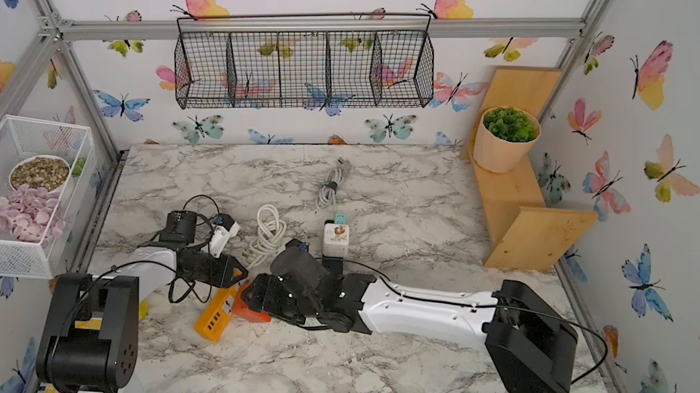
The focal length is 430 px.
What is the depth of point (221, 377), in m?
0.84
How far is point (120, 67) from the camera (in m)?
1.05
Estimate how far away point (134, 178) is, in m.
1.19
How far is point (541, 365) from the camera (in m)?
0.46
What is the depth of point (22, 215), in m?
0.62
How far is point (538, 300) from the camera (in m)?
0.49
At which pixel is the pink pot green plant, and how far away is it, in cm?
(505, 138), 101.1 cm
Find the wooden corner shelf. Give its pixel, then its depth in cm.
(527, 233), 89.1 cm
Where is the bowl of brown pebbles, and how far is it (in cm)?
(38, 171), 71.3 cm
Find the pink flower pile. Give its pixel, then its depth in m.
(29, 214), 0.629 m
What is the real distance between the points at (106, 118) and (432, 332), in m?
1.01
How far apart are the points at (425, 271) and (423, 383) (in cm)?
25.3
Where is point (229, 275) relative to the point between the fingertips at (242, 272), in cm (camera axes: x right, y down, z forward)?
-1.6, -1.0, -8.0
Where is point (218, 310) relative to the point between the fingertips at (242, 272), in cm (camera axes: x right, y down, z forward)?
-3.9, 6.4, -7.6
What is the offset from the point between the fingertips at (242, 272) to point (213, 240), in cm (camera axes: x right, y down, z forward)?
-4.8, -8.2, -8.4
